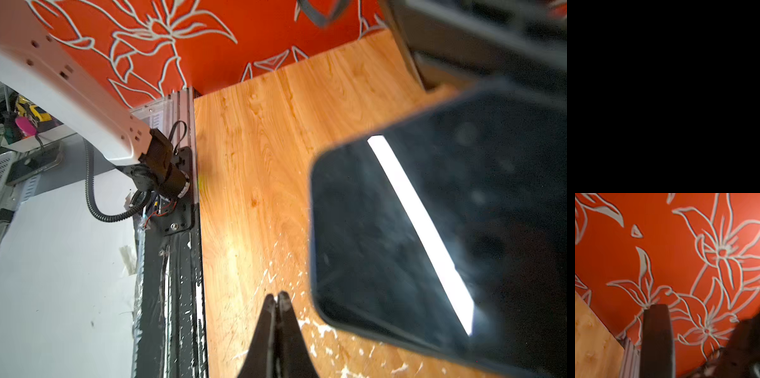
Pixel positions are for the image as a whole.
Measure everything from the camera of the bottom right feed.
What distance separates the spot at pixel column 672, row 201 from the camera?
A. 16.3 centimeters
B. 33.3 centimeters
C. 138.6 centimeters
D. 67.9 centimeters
D
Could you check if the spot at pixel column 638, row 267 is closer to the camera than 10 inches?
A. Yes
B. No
B
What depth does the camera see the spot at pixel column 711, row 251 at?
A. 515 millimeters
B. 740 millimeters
B
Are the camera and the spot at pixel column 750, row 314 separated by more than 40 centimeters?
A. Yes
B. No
A
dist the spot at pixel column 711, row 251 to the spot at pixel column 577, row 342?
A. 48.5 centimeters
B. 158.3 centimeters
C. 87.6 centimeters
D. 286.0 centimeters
A
